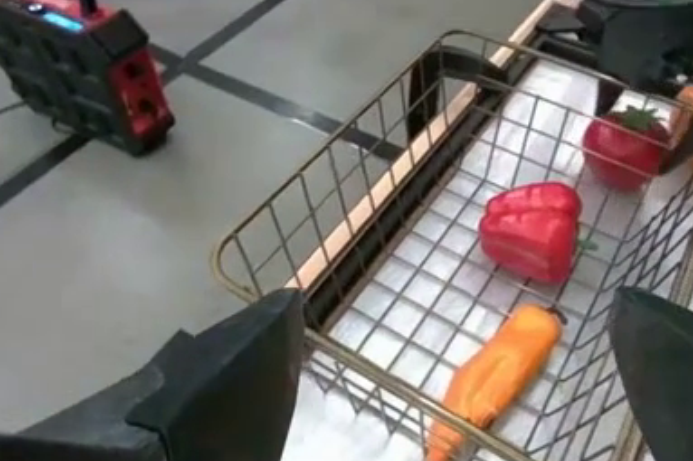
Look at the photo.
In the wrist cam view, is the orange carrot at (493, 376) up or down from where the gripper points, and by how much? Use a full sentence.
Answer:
In the wrist view, the vertical jog that puts the tool tip in line with the orange carrot at (493, 376) is 15.8 centimeters down.
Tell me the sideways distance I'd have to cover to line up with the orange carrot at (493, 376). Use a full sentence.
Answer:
The left/right gap between the gripper fingers and the orange carrot at (493, 376) measures 4.3 centimeters to the right.
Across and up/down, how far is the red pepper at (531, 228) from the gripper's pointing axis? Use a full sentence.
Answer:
In the end effector's frame, pointing the fingers straight at the red pepper at (531, 228) calls for a shift of 7.9 centimeters to the right and 9.5 centimeters down.
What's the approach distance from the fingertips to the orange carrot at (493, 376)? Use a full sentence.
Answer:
Depth-wise, along the approach, the orange carrot at (493, 376) lies in front of the fingers by 20.4 centimeters.
